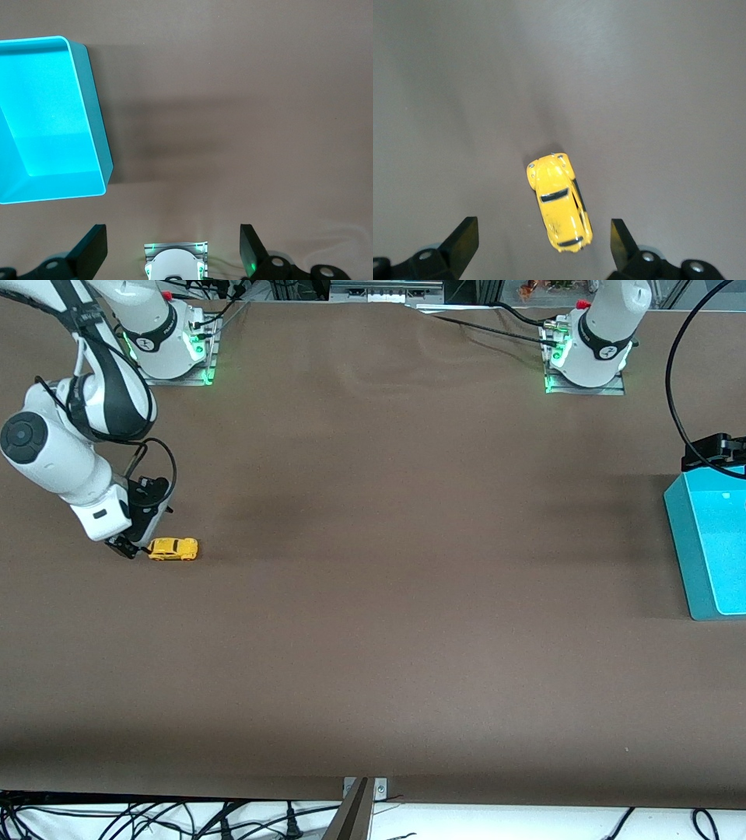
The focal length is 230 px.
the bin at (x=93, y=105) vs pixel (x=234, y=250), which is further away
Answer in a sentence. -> That would be pixel (x=234, y=250).
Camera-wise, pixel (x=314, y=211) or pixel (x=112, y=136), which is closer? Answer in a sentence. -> Pixel (x=112, y=136) is nearer the lens.
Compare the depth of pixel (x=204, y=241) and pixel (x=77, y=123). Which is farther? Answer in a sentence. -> Pixel (x=204, y=241) is the more distant one.
